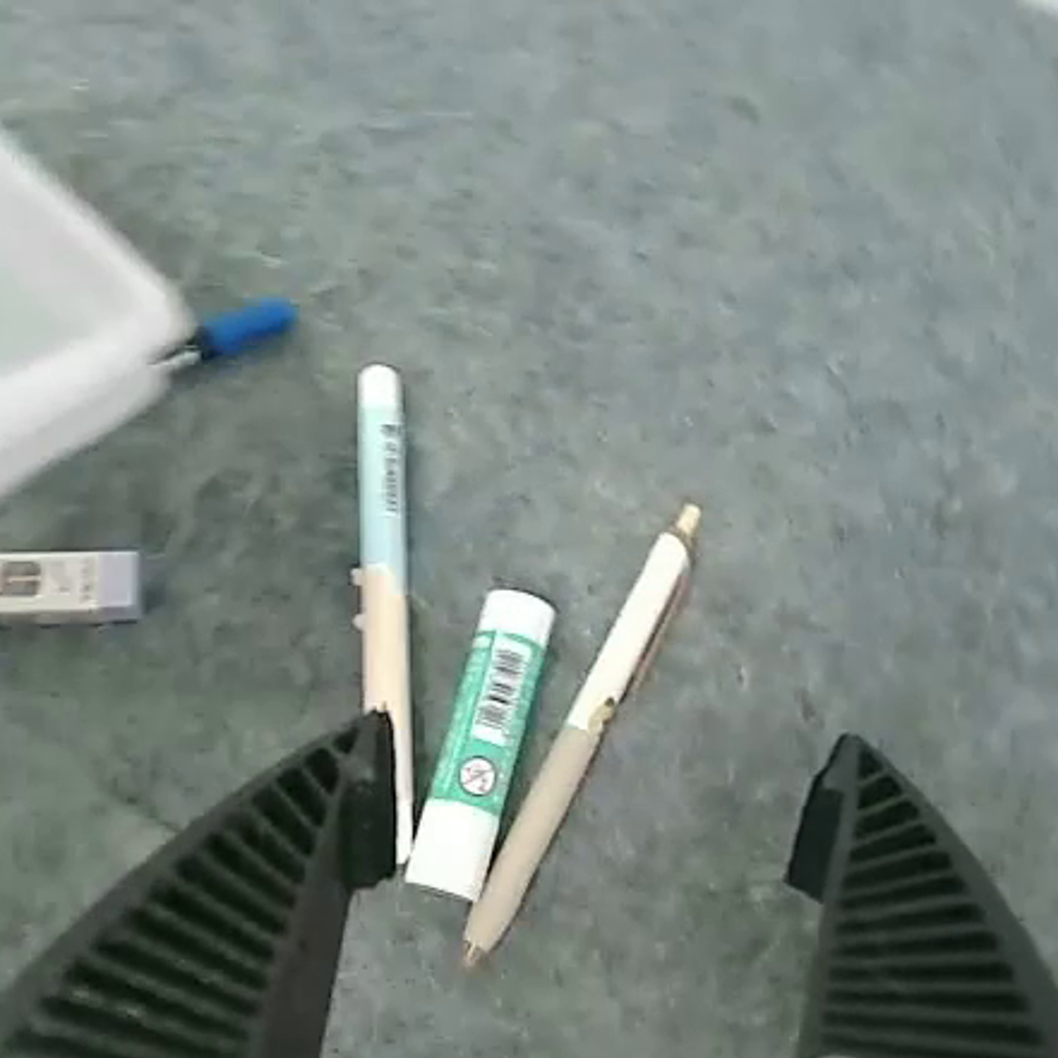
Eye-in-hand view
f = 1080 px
Question: Locate a green-labelled glue stick and estimate the distance from the camera (inches).
Answer: 485,742, 11.5 inches

Question: Camera distance of the small grey case at 20,584? In inches, please. Just the number.
Answer: 11.3

Question: Give the pixel coordinates of a beige pen.
Answer: 615,684

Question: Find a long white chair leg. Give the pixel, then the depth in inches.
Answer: Can't see any long white chair leg

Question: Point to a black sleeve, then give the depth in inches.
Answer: Not in the image

